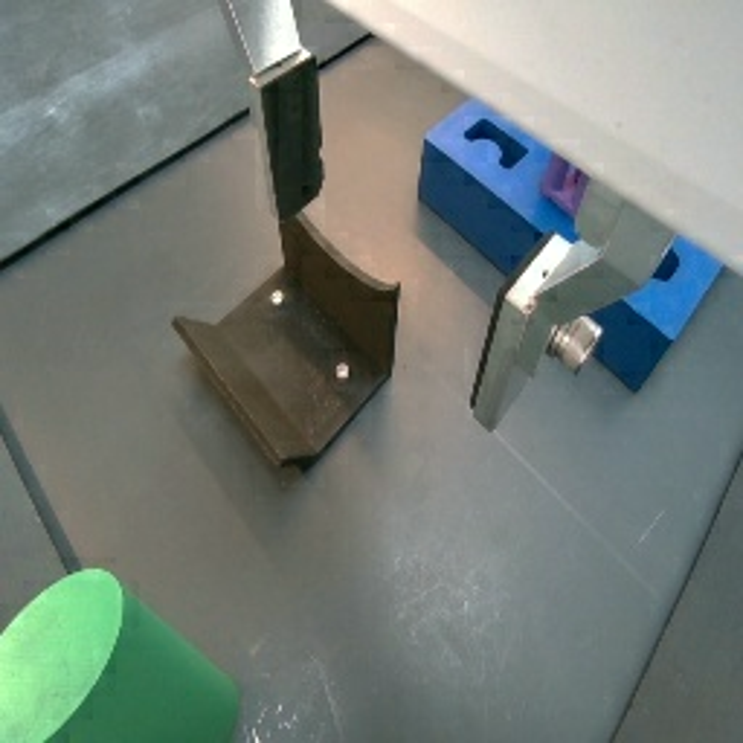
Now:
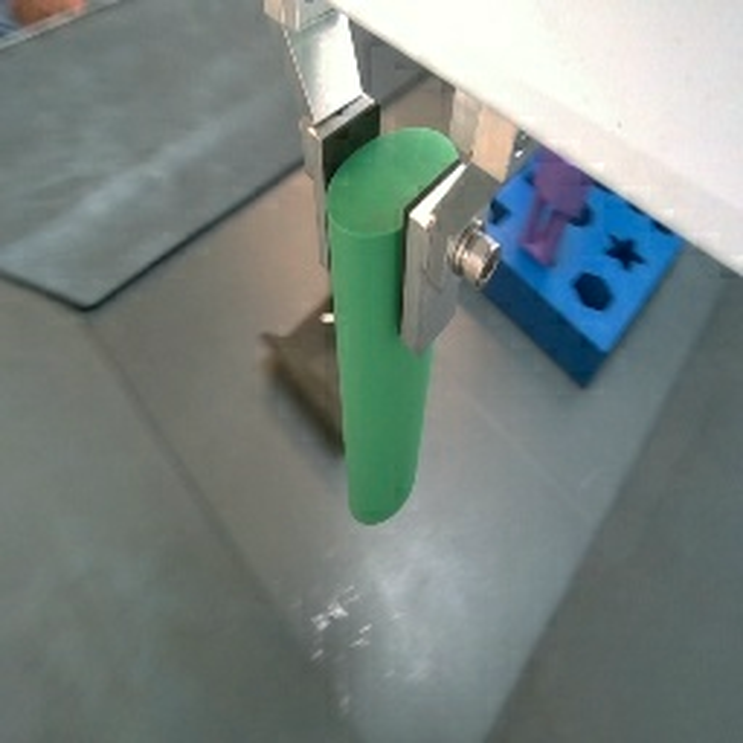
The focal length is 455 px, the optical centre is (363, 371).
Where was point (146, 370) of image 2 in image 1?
[23, 372]
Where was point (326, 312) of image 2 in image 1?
[277, 289]
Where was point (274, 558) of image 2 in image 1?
hidden
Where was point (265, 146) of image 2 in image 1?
[209, 83]
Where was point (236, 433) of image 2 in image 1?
[136, 462]
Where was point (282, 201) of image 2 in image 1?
[230, 152]
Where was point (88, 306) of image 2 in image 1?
out of view
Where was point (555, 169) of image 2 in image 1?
hidden
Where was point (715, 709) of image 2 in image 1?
out of view
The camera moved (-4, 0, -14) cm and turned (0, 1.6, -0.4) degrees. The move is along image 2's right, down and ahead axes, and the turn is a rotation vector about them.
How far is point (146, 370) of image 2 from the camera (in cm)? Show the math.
In image 1: (23, 372)
Lens distortion: small
Without the rotation = (23, 372) rotated by (0, -1.6, 0.4) degrees = (3, 370)
Shift in x = 3 - 146 = -143 px
Pixels from centre = 3 - 363 = -360 px
Depth = (focal length · move right - pixels from centre · move ahead) / shift = (455 · (-4) - (-360) · (-14)) / (-143) = (-1820 - 5040) / (-143) = -6860 / (-143) = 48.0 cm
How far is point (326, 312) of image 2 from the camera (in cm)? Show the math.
In image 1: (277, 289)
Lens distortion: small, but non-square pixels can throw off triangulation
Depth by eye ≈ 51.1 cm
